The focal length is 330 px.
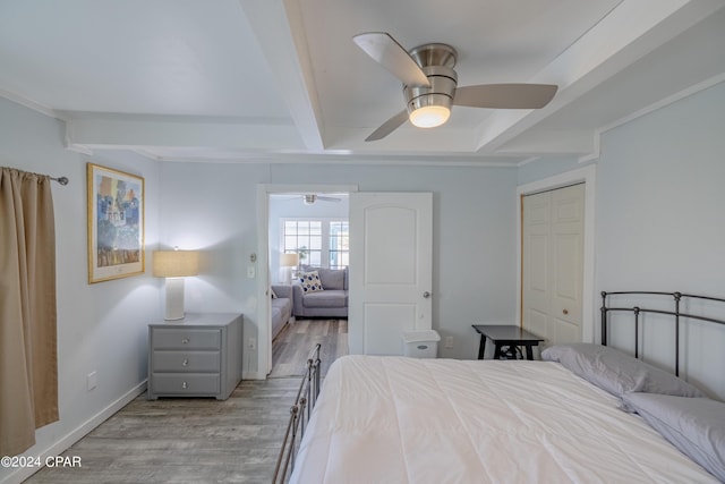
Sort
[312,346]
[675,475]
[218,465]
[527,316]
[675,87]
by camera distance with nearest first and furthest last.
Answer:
1. [675,475]
2. [675,87]
3. [218,465]
4. [527,316]
5. [312,346]

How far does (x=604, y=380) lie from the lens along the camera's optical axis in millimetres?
1787

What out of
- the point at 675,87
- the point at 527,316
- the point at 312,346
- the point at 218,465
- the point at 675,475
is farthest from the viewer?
the point at 312,346

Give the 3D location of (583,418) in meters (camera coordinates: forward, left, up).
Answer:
(1.51, -1.03, -0.82)

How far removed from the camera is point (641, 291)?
2.06m

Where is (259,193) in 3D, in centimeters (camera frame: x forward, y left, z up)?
(343, 108, 51)

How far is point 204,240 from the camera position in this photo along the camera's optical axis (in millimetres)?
3430

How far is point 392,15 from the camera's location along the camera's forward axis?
49.2 inches

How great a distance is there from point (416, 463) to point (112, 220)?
9.75 ft

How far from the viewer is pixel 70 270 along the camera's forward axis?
2.37m

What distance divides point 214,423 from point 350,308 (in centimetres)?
154

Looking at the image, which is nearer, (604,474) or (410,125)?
(604,474)

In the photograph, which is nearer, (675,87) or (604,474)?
(604,474)

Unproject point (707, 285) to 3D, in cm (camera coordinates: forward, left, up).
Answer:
(168, -178, -22)

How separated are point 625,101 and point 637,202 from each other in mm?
636

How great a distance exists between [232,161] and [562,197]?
10.5 ft

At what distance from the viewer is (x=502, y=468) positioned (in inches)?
47.2

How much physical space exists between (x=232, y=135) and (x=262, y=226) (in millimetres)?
1183

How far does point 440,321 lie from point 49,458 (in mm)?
3271

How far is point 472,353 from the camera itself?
3.52 meters

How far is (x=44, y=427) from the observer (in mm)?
2164

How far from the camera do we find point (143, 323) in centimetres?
321

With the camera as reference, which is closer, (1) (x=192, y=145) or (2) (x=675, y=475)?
(2) (x=675, y=475)
